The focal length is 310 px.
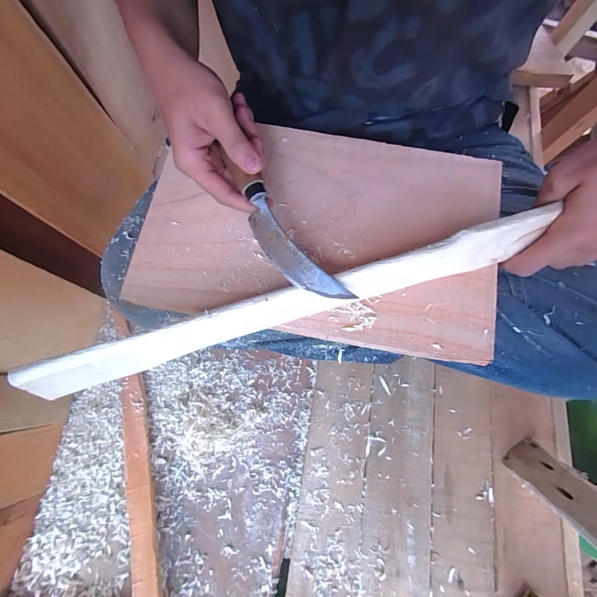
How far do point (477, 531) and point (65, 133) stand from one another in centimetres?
71.7

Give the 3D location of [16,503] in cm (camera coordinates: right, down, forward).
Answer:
(-32.9, 23.9, 35.8)

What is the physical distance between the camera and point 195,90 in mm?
229

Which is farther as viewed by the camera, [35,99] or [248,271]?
[35,99]

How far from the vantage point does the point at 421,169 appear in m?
0.309

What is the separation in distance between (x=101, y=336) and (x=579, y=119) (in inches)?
34.20

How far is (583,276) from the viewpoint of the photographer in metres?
0.273

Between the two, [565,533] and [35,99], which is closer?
[35,99]

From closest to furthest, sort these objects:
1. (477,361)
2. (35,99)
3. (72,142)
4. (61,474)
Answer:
1. (477,361)
2. (35,99)
3. (72,142)
4. (61,474)

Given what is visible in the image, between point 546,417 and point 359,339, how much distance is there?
38.6 cm

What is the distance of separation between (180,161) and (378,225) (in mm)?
181

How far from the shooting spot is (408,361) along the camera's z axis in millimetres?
473

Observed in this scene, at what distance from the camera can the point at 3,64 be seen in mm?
285

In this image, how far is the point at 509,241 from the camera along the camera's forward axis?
24.9 centimetres

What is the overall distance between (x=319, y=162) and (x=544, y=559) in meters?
0.564

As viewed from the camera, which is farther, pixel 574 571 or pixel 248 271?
pixel 574 571

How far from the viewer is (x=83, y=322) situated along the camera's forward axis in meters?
0.431

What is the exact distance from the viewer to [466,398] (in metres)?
0.458

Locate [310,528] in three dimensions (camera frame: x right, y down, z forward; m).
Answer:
(0.015, 0.301, 0.402)

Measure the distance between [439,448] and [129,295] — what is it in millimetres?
441

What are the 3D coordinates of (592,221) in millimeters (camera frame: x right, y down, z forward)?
(212, -55, 221)

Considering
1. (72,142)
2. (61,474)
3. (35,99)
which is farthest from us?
(61,474)

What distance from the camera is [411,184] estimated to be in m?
0.304
